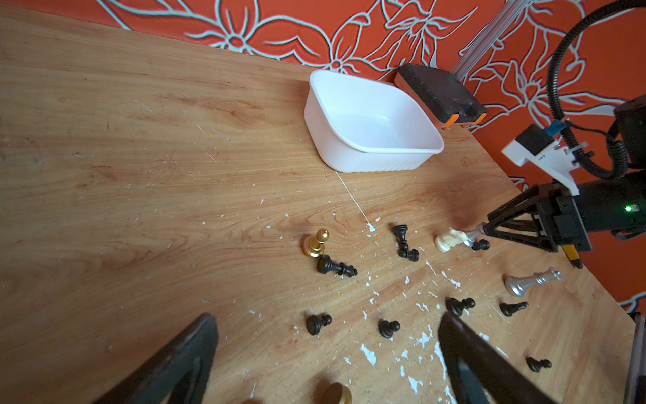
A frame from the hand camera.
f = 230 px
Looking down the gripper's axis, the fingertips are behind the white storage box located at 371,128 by 395 mm.
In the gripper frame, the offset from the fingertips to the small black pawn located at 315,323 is 11 mm left, 102 mm down and 72 mm forward.
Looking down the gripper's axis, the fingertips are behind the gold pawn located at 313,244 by 136 mm.
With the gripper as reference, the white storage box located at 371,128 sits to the right.
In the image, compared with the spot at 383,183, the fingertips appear lower.
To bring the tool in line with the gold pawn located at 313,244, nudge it left.
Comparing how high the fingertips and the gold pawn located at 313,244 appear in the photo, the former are lower.
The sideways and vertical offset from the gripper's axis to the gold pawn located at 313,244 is 15 mm left and 69 mm down.
